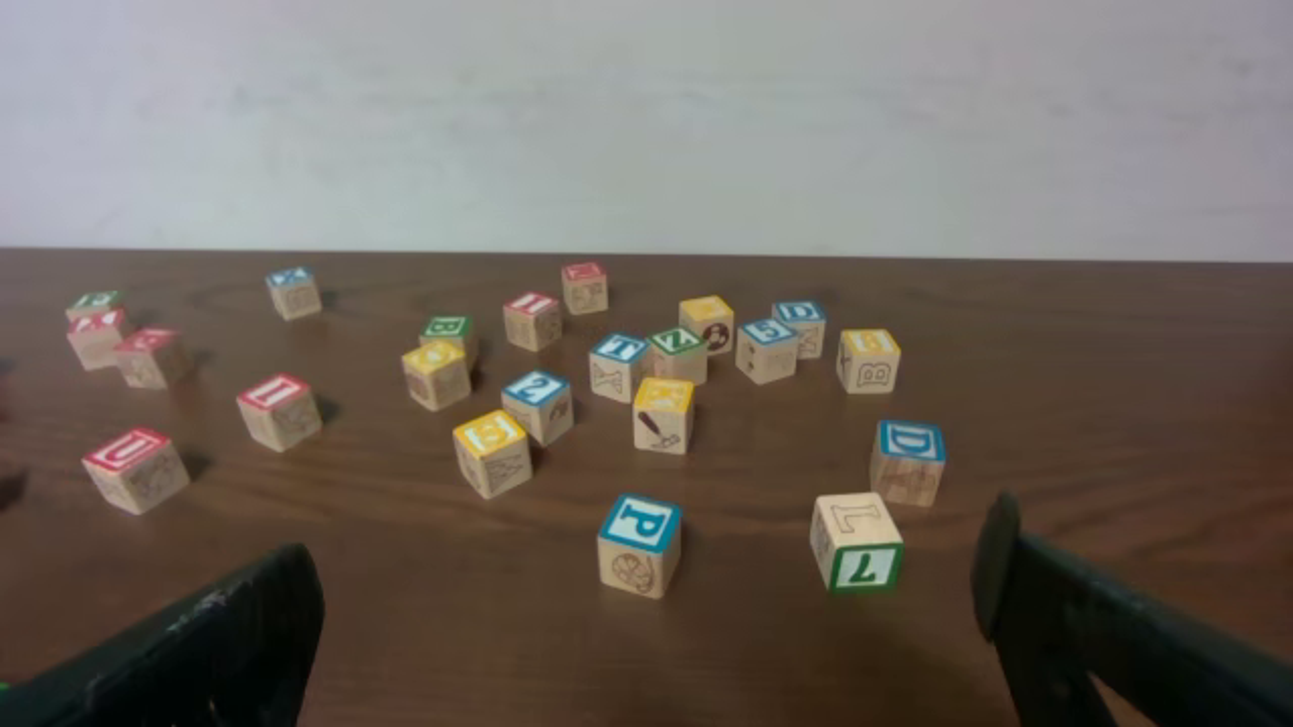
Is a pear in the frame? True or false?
false
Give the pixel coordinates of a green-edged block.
(855, 544)
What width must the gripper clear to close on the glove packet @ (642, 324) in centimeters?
not in this picture
